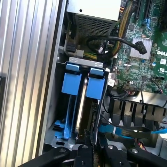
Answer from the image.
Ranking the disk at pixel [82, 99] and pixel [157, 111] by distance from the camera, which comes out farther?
Ranking the disk at pixel [82, 99] and pixel [157, 111] by depth, the farther comes out as pixel [157, 111].
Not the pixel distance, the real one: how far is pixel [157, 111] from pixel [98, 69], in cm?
Between pixel [157, 111] and pixel [98, 69], the distance is 14.9 centimetres.
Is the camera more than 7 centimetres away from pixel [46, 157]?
Yes
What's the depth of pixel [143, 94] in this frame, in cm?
From the lens, pixel [143, 94] is about 33.3 centimetres away.
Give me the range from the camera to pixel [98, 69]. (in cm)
Pixel [98, 69] appears at a camera distance of 17.6 centimetres.
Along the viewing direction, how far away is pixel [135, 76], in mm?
The camera is separated from pixel [135, 76] by 316 millimetres.
